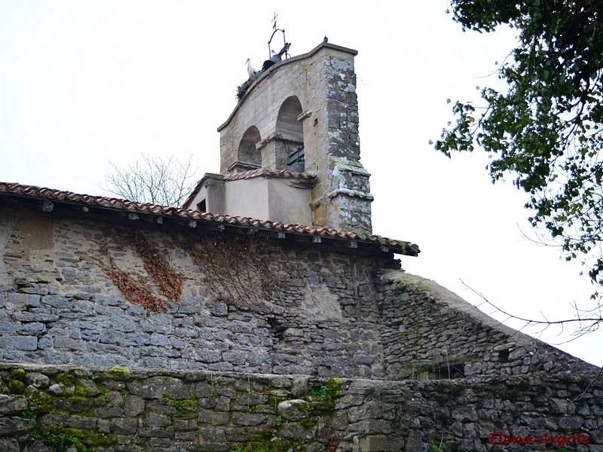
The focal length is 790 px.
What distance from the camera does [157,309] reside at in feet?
37.3

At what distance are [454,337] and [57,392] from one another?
7.18 m

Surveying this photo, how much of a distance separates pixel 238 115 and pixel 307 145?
139 inches

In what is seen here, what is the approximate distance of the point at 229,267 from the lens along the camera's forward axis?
1220 centimetres

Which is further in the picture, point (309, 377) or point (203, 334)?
point (203, 334)

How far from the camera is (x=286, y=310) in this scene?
12.5 meters

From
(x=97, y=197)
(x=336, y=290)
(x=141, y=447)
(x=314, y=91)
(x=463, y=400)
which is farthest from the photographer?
(x=314, y=91)

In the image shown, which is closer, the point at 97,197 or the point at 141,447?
the point at 141,447

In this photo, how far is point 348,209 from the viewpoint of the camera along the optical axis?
14.8m

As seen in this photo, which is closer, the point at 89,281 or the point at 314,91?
the point at 89,281

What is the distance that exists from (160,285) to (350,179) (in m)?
4.95

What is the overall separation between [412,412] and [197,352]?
478 centimetres

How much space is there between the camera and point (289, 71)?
1697 cm

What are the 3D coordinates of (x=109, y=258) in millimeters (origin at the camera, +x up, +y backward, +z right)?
(-471, -11273, -2753)

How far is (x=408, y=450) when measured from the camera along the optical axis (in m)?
7.12

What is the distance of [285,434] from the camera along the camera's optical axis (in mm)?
7176

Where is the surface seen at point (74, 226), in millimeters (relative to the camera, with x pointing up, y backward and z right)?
(-5, -11156, -3228)

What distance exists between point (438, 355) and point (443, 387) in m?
4.47

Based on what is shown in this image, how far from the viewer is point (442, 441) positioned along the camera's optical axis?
7.66 m

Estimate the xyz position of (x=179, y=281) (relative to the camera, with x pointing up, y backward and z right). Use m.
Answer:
(-0.82, -11.69, -1.81)

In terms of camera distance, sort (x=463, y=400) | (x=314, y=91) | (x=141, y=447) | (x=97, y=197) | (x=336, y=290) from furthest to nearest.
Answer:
(x=314, y=91), (x=336, y=290), (x=97, y=197), (x=463, y=400), (x=141, y=447)

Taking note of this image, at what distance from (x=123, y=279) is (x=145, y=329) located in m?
0.78

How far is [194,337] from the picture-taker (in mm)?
11477
